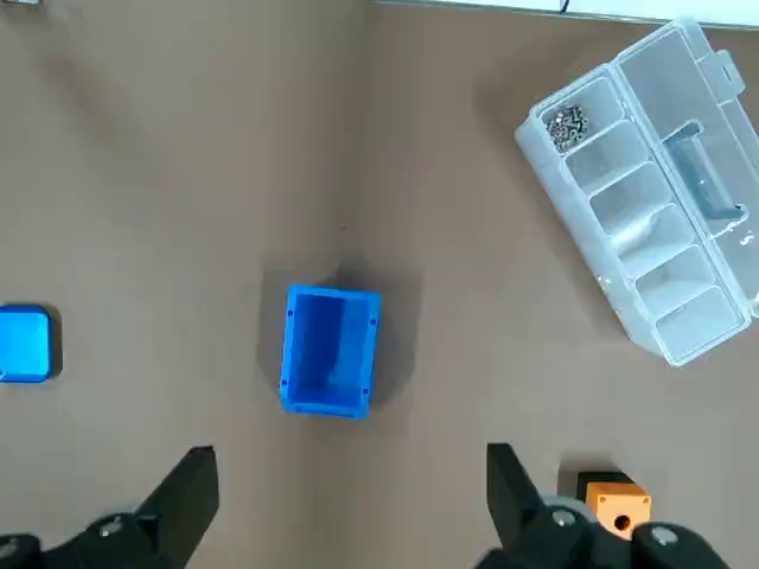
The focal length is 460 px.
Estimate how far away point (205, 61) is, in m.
0.609
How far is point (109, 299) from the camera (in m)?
0.643
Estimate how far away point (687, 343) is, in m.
0.559
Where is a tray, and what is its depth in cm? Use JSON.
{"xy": [25, 343], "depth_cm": 63.9}
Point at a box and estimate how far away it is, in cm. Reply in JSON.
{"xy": [331, 350], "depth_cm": 64.5}
